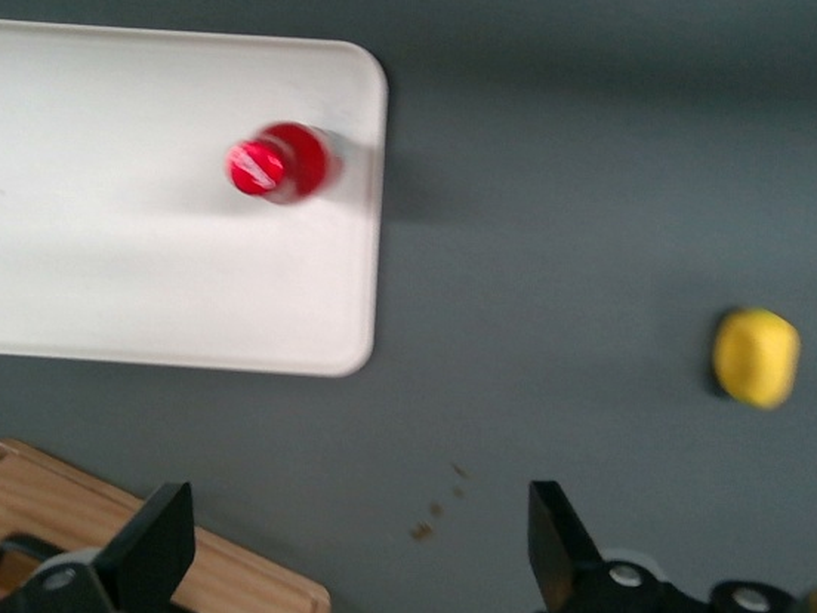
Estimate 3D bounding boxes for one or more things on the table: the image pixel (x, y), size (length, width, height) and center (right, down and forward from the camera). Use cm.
yellow block: [755, 351]; [7.8, 4.8, 4.8]; [28.7, 3.9, 48.1] cm

